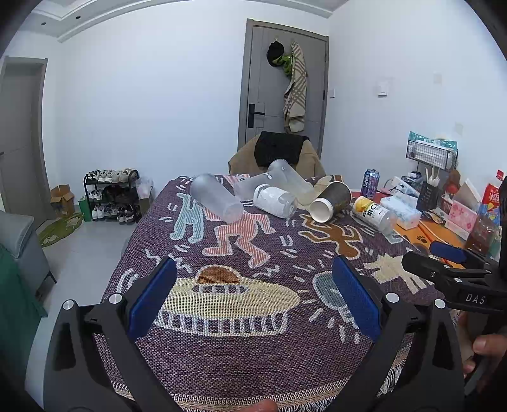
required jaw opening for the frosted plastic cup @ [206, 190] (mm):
67
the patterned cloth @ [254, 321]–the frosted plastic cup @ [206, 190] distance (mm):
340
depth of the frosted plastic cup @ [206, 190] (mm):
483
